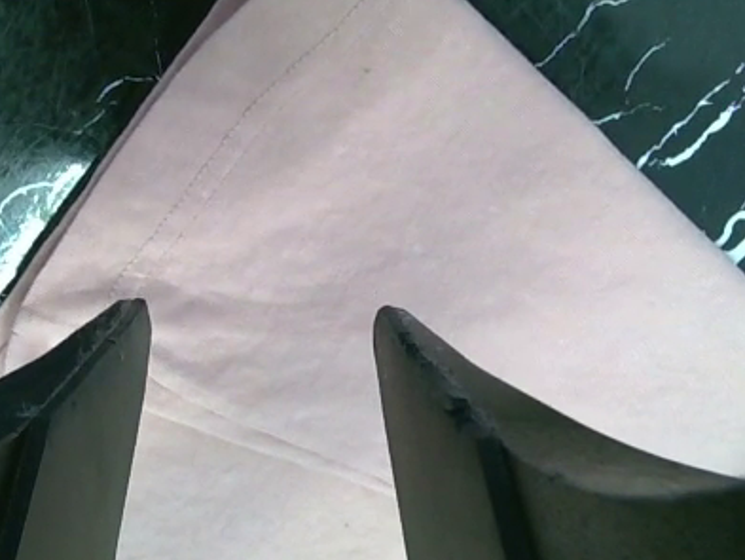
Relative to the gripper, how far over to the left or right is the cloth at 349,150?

2.2 cm right

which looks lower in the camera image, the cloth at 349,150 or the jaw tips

the jaw tips

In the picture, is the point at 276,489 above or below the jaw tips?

below

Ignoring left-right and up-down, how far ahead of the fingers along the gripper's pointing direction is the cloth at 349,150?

~5.6 cm

